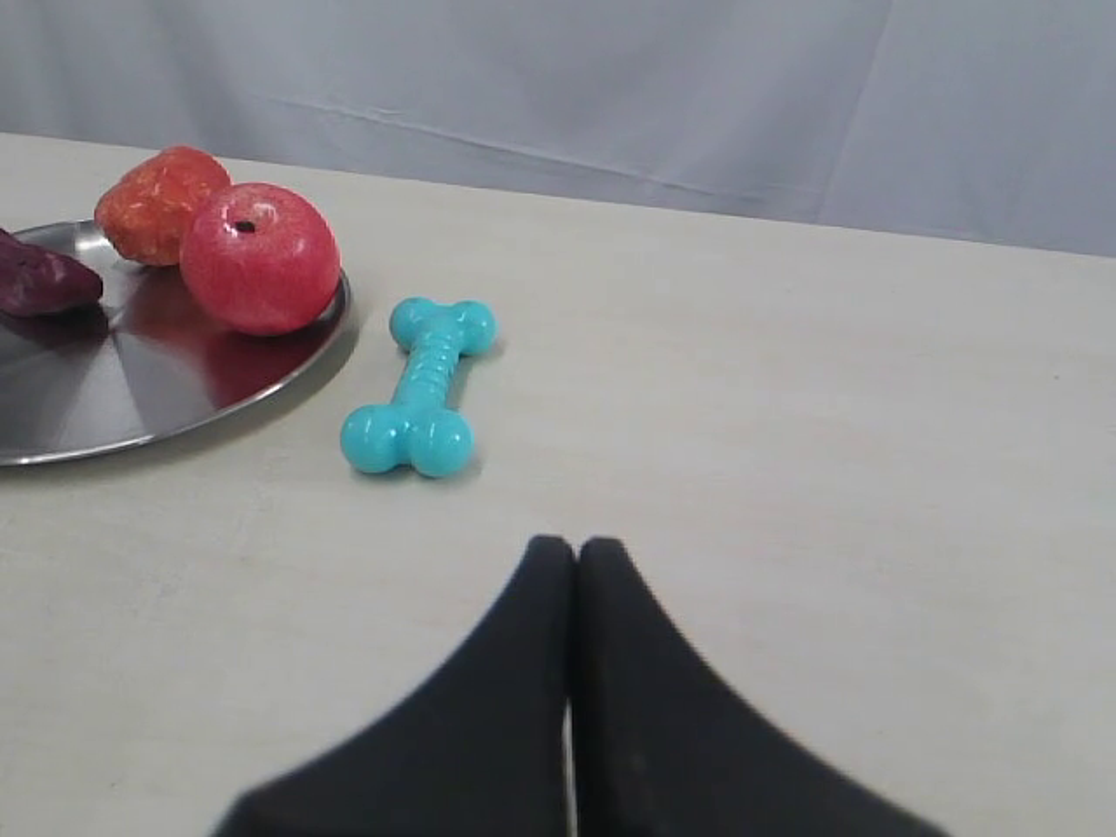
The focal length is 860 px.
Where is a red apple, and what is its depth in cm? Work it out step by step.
Location: (262, 257)
Edges: (228, 326), (295, 194)
Span in the image = sqrt((295 - 228)^2 + (326 - 194)^2) = 148 px
Real span ≈ 8.0 cm
Distance = focal length * real span / span in the image = 860 * 8.0 / 148 = 46.5 cm
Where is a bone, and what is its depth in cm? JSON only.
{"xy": [415, 431], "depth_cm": 38.8}
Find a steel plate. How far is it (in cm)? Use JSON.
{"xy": [136, 370], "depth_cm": 45.4}
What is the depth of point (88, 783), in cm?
27.4
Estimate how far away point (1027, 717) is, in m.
0.311
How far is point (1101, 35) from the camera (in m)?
0.830
